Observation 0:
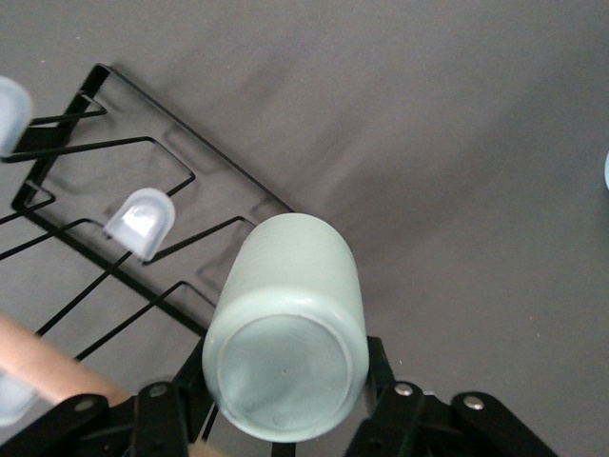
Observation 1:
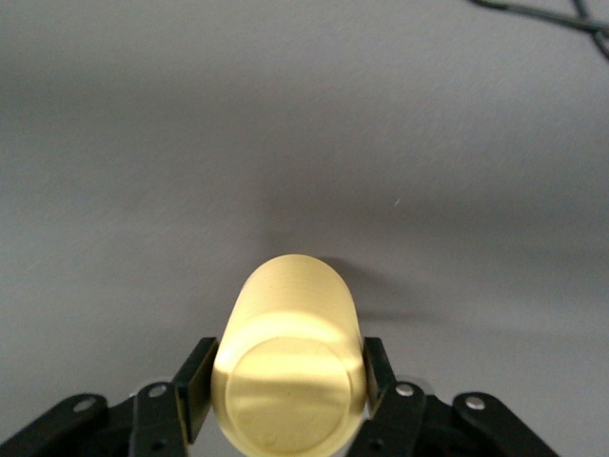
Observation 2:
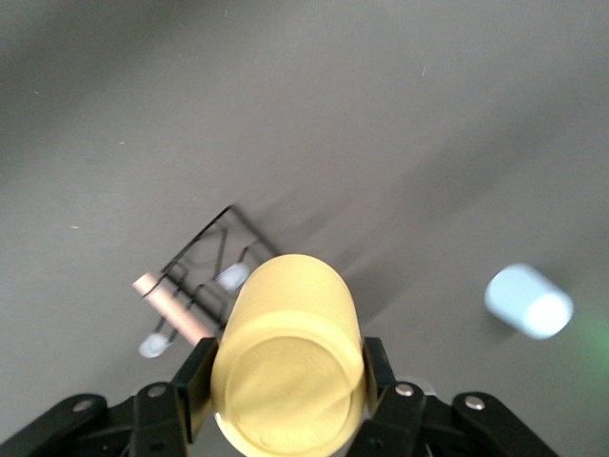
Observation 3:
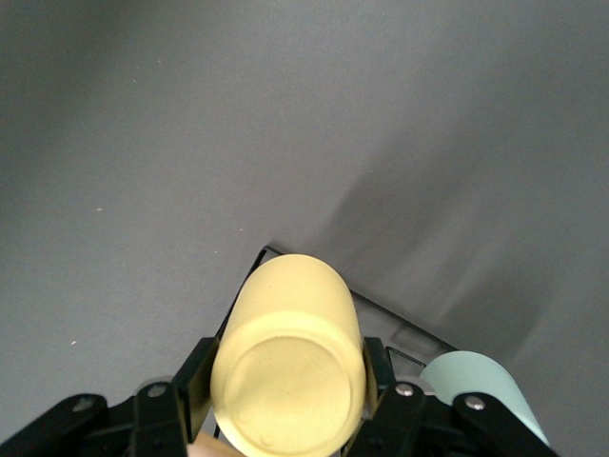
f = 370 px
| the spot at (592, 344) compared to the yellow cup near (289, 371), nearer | yellow cup near (289, 371) |
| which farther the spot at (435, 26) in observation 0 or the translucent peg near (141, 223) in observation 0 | spot at (435, 26) in observation 0 |
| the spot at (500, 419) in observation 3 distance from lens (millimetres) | 97 |
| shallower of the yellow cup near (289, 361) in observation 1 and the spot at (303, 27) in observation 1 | yellow cup near (289, 361) in observation 1 |
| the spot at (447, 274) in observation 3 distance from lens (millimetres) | 337 |
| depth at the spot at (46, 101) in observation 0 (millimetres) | 264 |
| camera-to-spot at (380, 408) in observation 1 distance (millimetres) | 104 |
